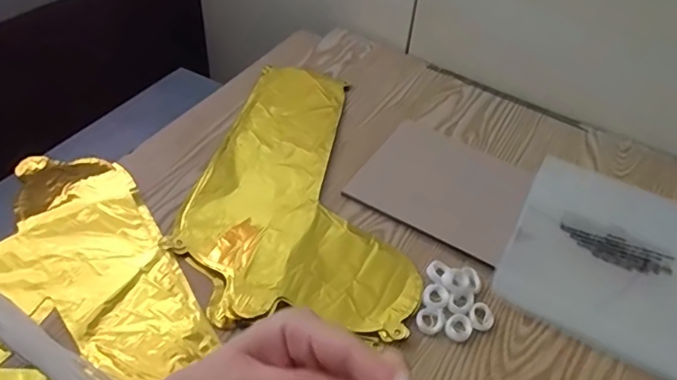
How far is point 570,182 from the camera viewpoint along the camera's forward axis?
62.0cm

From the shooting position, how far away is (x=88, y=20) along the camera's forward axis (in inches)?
37.00

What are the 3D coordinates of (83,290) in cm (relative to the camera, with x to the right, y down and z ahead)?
(-23.7, 9.4, 49.1)

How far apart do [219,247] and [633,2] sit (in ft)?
1.865

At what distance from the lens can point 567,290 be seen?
0.531 metres

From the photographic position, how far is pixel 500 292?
52.5cm

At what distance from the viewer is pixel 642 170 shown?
68.8 centimetres

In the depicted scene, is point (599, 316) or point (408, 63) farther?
point (408, 63)

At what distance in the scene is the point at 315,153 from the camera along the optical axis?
65.1cm

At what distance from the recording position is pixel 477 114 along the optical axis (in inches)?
29.31

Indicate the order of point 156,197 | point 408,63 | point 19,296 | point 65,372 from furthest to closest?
1. point 408,63
2. point 156,197
3. point 19,296
4. point 65,372

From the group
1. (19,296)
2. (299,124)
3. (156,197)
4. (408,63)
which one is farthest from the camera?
(408,63)

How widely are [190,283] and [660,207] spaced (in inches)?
20.55

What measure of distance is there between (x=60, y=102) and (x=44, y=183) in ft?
1.453

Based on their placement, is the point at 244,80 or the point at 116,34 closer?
the point at 244,80

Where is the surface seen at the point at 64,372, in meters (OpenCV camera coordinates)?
(-0.226, 0.151, 0.436)

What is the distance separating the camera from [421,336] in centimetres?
48.4

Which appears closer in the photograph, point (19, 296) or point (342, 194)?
point (19, 296)

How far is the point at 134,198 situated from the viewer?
0.572m

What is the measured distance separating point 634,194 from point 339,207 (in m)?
0.345

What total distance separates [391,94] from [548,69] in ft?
0.728

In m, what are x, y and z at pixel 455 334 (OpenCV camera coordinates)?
(0.108, 0.133, 0.486)

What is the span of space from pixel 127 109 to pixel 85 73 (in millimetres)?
325
